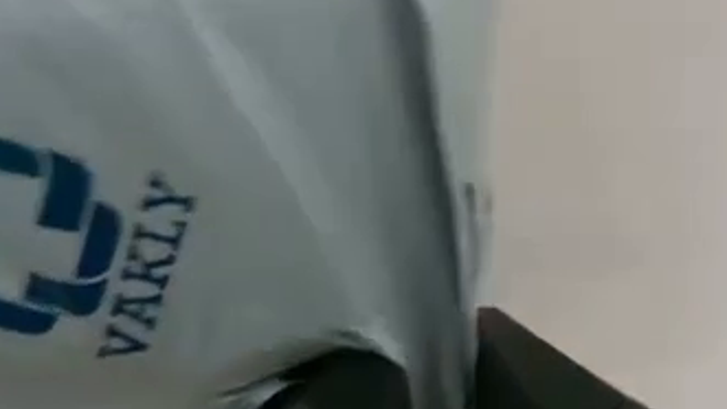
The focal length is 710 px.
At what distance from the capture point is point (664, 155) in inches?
7.33

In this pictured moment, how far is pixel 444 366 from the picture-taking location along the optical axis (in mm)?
100

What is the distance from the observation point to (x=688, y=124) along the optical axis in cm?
18.6

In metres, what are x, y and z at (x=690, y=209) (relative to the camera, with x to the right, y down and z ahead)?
(0.086, 0.001, 0.185)

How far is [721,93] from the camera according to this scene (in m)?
0.187

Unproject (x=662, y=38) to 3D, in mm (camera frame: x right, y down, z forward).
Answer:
(80, -44, 188)

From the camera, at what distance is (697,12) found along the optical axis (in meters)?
0.188

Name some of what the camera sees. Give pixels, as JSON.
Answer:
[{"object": "pale packet", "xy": [84, 141]}]

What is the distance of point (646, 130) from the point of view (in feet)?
0.612

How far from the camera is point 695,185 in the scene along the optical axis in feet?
0.609

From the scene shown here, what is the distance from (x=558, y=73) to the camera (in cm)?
18.8
